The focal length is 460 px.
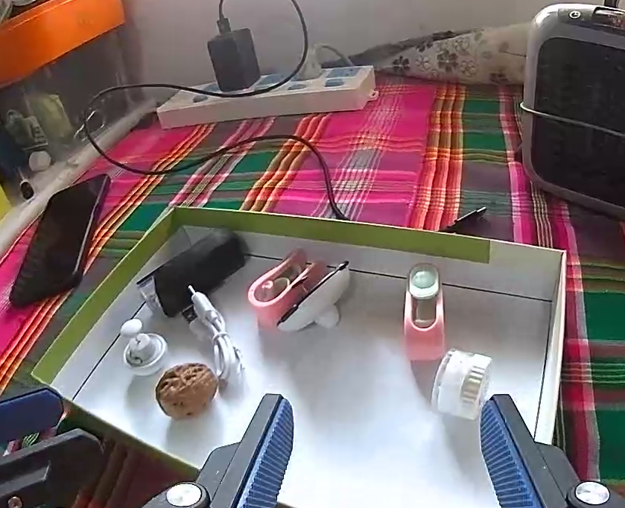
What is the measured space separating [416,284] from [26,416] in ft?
0.611

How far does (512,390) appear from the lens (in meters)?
0.182

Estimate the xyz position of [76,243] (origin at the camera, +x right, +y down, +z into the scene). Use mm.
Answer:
(-198, -12, 347)

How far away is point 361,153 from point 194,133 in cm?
22.0

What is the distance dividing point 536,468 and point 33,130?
2.204 feet

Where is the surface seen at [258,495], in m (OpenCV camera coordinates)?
(-0.013, 0.049, 0.084)

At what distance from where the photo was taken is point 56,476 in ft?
0.393

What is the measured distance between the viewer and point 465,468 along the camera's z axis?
16.1 cm

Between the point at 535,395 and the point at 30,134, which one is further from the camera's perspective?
the point at 30,134

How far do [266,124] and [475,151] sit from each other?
0.727 ft

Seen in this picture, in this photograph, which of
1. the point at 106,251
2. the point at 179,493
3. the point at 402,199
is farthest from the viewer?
the point at 106,251

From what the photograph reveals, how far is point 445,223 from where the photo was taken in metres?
0.282

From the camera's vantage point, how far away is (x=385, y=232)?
23.3 centimetres

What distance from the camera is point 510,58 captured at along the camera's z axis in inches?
16.19

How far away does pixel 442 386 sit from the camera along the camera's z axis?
0.170 m

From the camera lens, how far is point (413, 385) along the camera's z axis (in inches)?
7.77

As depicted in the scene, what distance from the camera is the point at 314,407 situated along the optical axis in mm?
200

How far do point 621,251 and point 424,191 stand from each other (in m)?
0.141

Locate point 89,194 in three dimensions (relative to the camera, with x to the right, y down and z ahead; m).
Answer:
(-0.217, -0.060, 0.405)

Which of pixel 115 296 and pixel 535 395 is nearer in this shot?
pixel 535 395

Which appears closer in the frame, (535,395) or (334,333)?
(535,395)

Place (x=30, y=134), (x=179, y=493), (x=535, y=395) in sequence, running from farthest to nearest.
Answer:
1. (x=30, y=134)
2. (x=535, y=395)
3. (x=179, y=493)

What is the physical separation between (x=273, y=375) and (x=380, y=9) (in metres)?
0.454
